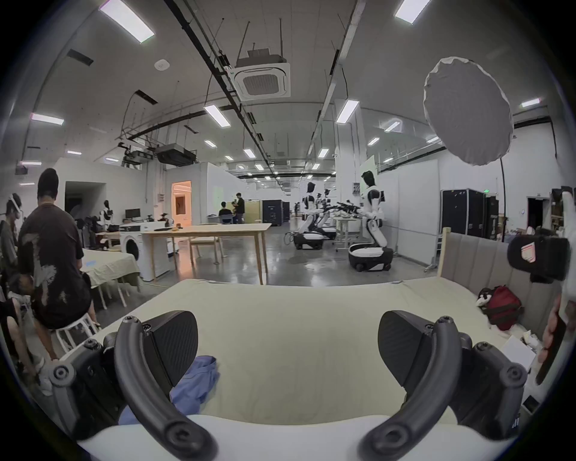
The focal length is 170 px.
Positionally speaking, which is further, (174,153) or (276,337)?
(174,153)

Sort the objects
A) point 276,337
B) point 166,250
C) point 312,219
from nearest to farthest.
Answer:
point 276,337 → point 166,250 → point 312,219

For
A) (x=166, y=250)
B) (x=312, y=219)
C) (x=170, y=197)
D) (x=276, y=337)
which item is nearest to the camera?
(x=276, y=337)

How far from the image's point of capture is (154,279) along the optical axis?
1936mm

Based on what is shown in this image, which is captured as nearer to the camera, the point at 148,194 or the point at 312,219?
the point at 312,219

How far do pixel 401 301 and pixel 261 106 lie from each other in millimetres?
7064

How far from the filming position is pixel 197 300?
84.8cm

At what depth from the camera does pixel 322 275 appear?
8.001 ft

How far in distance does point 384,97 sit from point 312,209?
4.99 meters

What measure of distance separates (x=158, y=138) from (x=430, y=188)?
9.07 m

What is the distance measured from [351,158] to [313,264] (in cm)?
447.2

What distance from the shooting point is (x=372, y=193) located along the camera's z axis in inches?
89.01

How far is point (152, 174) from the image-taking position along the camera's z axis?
557.4cm

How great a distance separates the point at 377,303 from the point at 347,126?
648.6 cm

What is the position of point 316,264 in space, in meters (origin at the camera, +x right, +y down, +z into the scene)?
(0.489, 0.584, 2.951)

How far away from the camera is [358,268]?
242.5cm

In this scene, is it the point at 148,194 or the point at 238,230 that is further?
the point at 148,194

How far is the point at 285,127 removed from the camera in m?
6.96

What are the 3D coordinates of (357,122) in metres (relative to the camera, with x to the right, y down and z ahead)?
(2.614, -4.118, 5.236)

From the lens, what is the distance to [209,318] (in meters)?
0.69

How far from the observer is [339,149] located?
18.206 ft

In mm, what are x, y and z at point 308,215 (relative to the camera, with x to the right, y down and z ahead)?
(465, -361, 3837)

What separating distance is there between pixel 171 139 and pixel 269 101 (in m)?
4.69
